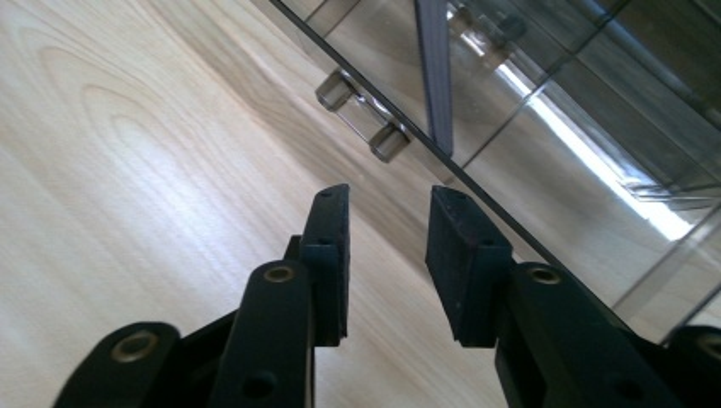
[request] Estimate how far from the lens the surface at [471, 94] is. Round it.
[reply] 17 centimeters
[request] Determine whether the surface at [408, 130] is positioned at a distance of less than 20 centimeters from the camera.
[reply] Yes
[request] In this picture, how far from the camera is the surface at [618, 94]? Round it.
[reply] 17 centimeters
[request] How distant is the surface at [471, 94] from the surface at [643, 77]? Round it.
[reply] 8 centimeters
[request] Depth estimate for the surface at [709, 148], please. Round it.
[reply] 17 centimeters
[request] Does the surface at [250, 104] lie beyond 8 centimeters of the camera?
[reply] Yes
